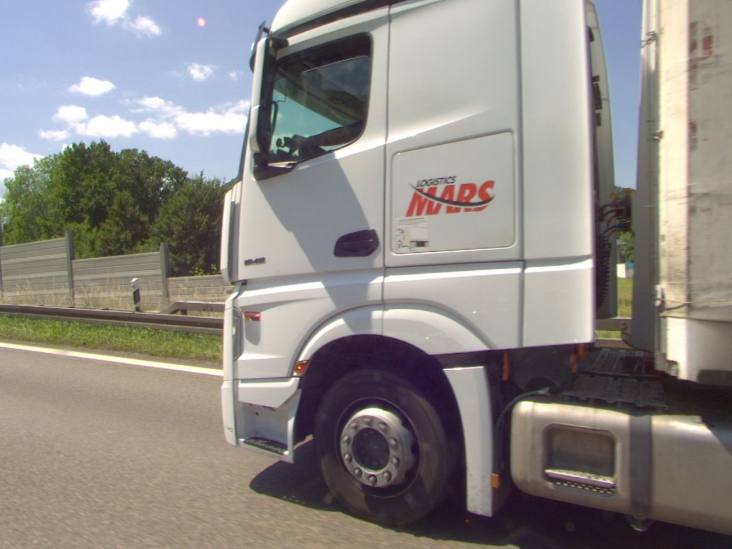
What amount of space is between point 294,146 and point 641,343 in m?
2.22

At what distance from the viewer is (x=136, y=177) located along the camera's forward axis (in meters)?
57.8

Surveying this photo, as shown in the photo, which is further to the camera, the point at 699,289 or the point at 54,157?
the point at 54,157

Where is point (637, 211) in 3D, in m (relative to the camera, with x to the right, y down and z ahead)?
(1.26, -0.29, 2.61)

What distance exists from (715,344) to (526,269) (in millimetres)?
879

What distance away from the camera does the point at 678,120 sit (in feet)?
12.5

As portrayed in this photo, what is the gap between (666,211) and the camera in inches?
137

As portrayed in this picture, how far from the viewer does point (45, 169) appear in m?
69.8

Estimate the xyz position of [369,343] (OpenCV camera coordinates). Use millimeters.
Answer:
(19, 394, 3218)

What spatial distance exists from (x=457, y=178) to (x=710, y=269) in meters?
1.27

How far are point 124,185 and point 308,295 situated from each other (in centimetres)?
5909

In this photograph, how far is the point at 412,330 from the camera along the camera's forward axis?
3.10 m

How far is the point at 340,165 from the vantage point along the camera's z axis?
335cm

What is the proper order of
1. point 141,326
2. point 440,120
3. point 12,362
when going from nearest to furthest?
point 440,120 → point 12,362 → point 141,326

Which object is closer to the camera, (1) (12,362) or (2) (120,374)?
(2) (120,374)

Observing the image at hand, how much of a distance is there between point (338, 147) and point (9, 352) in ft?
32.0

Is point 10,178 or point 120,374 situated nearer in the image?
point 120,374

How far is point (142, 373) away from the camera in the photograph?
8.04 m

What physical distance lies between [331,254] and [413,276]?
563 mm

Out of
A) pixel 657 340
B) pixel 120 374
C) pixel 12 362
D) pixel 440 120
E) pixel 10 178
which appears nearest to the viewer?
pixel 440 120

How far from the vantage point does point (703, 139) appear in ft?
10.2

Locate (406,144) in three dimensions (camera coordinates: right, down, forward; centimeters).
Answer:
(23, -73, 315)

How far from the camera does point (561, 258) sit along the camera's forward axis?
9.19ft
